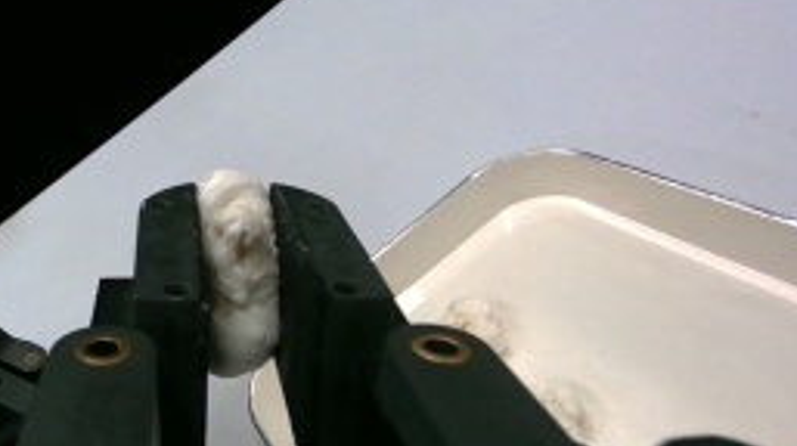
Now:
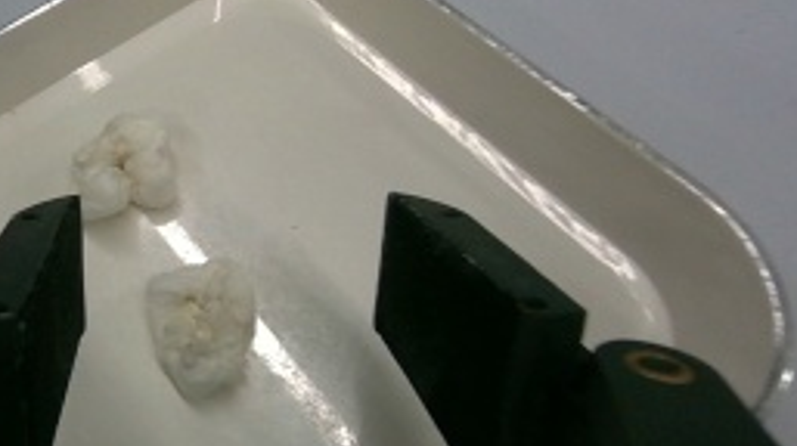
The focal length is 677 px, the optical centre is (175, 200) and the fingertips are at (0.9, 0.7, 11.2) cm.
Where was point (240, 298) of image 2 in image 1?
[568, 401]
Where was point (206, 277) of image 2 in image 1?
[540, 391]
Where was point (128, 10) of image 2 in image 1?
[445, 235]
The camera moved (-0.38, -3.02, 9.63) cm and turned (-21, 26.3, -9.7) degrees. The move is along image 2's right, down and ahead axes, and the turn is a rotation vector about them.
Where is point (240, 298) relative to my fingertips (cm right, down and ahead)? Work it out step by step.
In image 1: (568, 401)
Lens distortion: small
With the camera's turn undone = (568, 401) rotated by (21, -26.3, 9.7) degrees = (198, 164)
Shift in y = 164 - 298 = -134 px
Pixels from centre = 164 - 200 = -36 px
Depth = (focal length × move down - pixels from centre × move ahead) / shift = (677 × (-3.02) - (-36) × 9.63) / (-134) = (-2044.54 - (-346.68)) / (-134) = -1697.86 / (-134) = 12.7 cm
Right of the camera = (x - centre x) × depth / focal length = (240 - 175) × 12.7 / 677 = 1.2 cm
Down from the camera = (y - centre y) × depth / focal length = (298 - 200) × 12.7 / 677 = 1.8 cm
From the fingertips = (right, down, depth) - fingertips = (1.2, 1.8, 12.7) - (0.9, 0.7, 11.2) = (0.3, 1.1, 1.5) cm
If I closed now, would that point be between the fingertips? maybe
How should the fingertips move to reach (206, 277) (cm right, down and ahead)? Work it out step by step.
In image 1: (540, 391)
Lens distortion: small
With the camera's turn undone = (540, 391) rotated by (21, -26.3, 9.7) degrees = (180, 154)
Shift in y = 154 - 277 = -123 px
Pixels from centre = 154 - 200 = -46 px
Depth = (focal length × move down - pixels from centre × move ahead) / shift = (677 × (-3.02) - (-46) × 9.63) / (-123) = (-2044.54 - (-442.98)) / (-123) = -1601.56 / (-123) = 13.0 cm
Right of the camera = (x - centre x) × depth / focal length = (206 - 175) × 13.0 / 677 = 0.6 cm
Down from the camera = (y - centre y) × depth / focal length = (277 - 200) × 13.0 / 677 = 1.5 cm
From the fingertips = (right, down, depth) - fingertips = (0.6, 1.5, 13.0) - (0.9, 0.7, 11.2) = (-0.3, 0.8, 1.8) cm
If I closed now, would that point be between the fingertips? maybe
